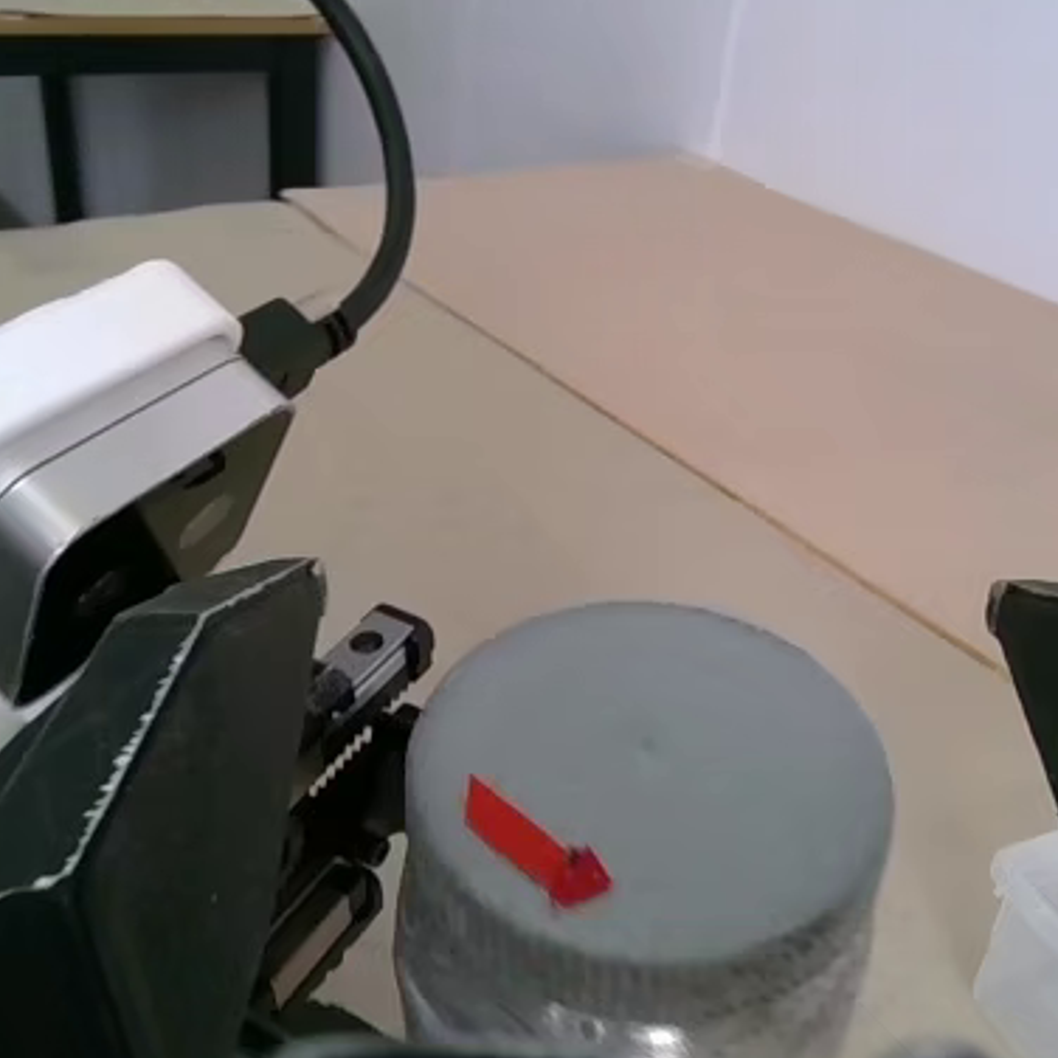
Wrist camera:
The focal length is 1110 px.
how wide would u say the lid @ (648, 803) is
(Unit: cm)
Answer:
Around 4.4 cm, I'd say.
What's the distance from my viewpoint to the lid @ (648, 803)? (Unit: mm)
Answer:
About 94 mm.
